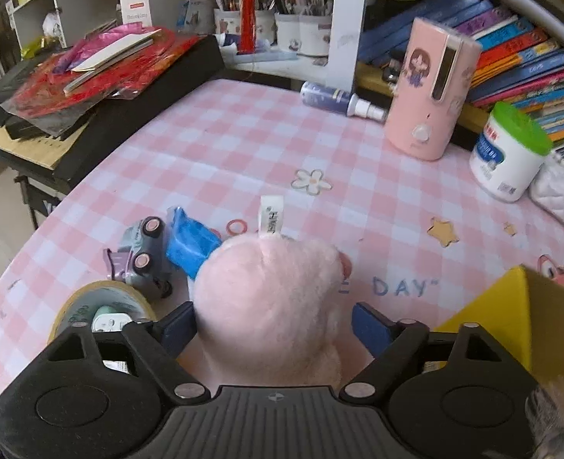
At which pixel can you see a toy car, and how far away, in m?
[144,255], 0.178 m

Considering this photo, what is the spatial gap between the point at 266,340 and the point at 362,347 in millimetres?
111

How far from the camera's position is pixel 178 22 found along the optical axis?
1.629ft

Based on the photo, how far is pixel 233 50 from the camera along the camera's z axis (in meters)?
0.486

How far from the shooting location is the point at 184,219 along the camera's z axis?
19.5 cm

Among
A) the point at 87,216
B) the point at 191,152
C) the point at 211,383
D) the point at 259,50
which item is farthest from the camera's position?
the point at 259,50

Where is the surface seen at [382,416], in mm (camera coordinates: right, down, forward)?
(21, 37, 47)

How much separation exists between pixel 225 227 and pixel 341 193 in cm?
11.7

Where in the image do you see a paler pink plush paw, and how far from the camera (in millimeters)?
(269, 302), 110 millimeters

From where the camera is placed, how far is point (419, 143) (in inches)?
12.21

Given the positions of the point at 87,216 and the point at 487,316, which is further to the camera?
the point at 87,216

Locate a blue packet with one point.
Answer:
(191, 243)

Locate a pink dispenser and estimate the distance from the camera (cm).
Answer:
[428, 92], 26.0 cm

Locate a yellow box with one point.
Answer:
(517, 321)

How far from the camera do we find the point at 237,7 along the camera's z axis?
1.620 feet

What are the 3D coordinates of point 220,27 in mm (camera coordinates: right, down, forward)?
(-132, -452, 523)

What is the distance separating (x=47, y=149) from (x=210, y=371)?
0.384 m

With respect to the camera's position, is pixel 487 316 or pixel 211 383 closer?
pixel 487 316

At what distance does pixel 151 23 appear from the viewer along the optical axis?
1.498 feet

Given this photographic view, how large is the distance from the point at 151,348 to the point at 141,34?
0.589 metres

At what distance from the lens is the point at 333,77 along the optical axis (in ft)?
1.226

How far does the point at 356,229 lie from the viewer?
0.255 metres
